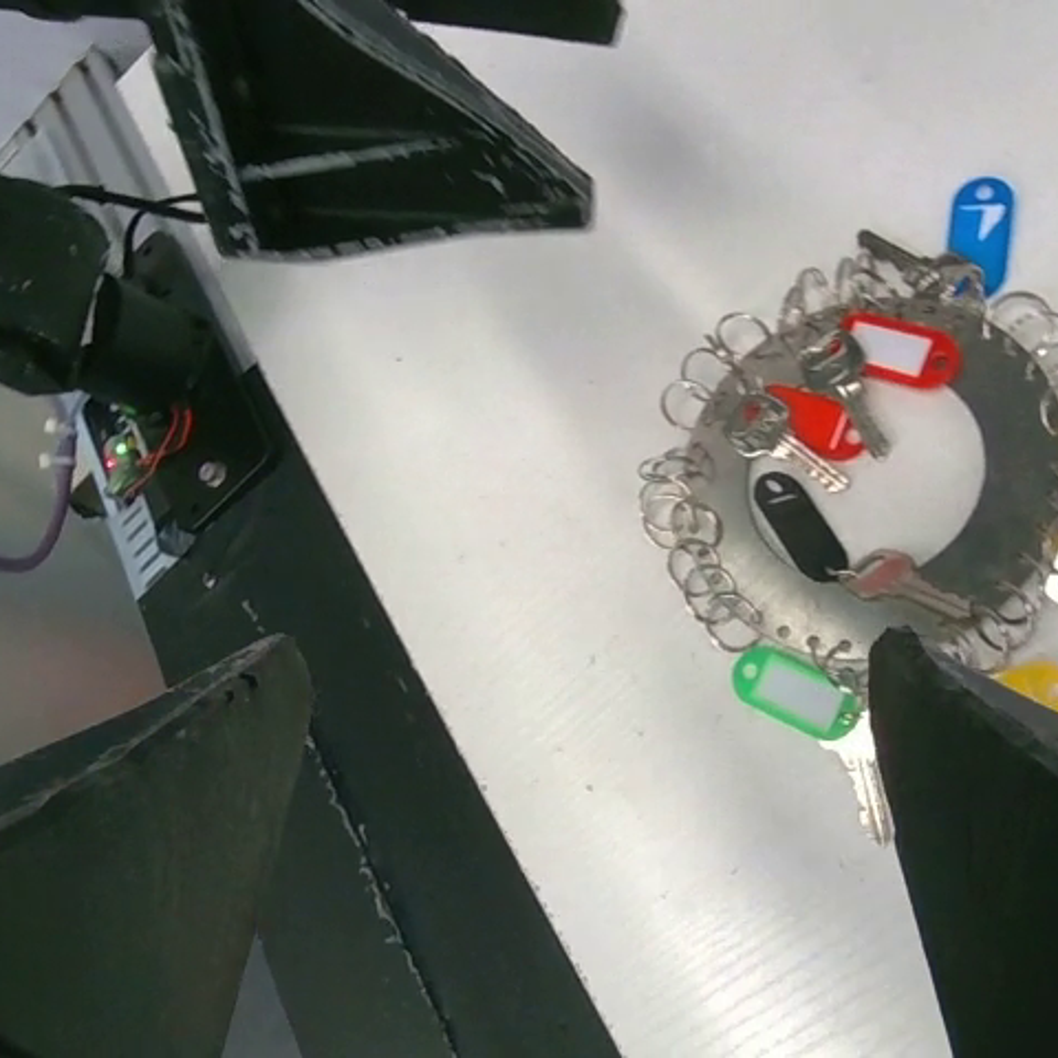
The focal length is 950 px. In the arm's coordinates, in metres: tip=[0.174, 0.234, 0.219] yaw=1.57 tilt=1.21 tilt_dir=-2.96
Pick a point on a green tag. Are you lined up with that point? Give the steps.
Green tag: pixel (790, 693)
Going straight down, the gripper lands at: (854, 741)
Gap right in the image ≈ -0.021 m
Gap up in the image ≈ 0.017 m
Image right, in the arm's axes = (cos(yaw), sin(yaw)) = (cos(1.57), sin(1.57)) = (0.001, 1.000)
Image up, in the arm's axes = (-sin(yaw), cos(yaw)) = (-1.000, 0.001)
Move = gap right · image right + gap up · image up = -0.021 · (0.001, 1.000) + 0.017 · (-1.000, 0.001) = (-0.017, -0.021) m
Target = tip + move = (0.174, 0.234) + (-0.017, -0.021) = (0.157, 0.213) m
Distance to move = √((-0.017)² + (-0.021)²) = 0.027 m
Lined up (within 0.02 m)? 0.027 ≥ 0.02, so no
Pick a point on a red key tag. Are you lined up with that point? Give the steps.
Red key tag: pixel (913, 358)
Going straight down, the gripper lands at: (854, 741)
Gap right in the image ≈ 0.033 m
Gap up in the image ≈ 0.136 m
Image right, in the arm's axes = (cos(yaw), sin(yaw)) = (cos(1.57), sin(1.57)) = (0.001, 1.000)
Image up, in the arm's axes = (-sin(yaw), cos(yaw)) = (-1.000, 0.001)
Move = gap right · image right + gap up · image up = 0.033 · (0.001, 1.000) + 0.136 · (-1.000, 0.001) = (-0.136, 0.033) m
Target = tip + move = (0.174, 0.234) + (-0.136, 0.033) = (0.038, 0.267) m
Distance to move = √((-0.136)² + 0.033²) = 0.140 m
Lined up (within 0.02 m)? 0.140 ≥ 0.02, so no
